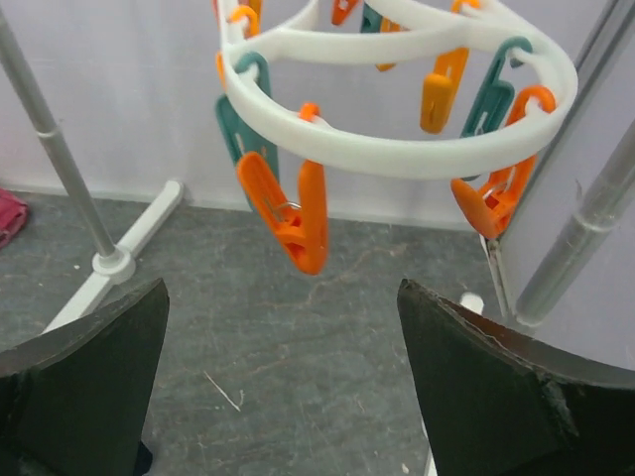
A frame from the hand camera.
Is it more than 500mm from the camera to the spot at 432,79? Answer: nope
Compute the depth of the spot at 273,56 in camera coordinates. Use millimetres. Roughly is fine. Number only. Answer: 167
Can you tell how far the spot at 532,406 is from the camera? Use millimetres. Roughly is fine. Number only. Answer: 71
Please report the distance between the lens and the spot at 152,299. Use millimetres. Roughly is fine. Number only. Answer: 127
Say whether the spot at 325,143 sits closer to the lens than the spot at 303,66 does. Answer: yep
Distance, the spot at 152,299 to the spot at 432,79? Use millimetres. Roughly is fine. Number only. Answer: 169
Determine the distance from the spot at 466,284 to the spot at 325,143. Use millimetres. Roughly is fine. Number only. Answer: 586
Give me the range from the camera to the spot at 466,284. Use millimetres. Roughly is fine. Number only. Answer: 660
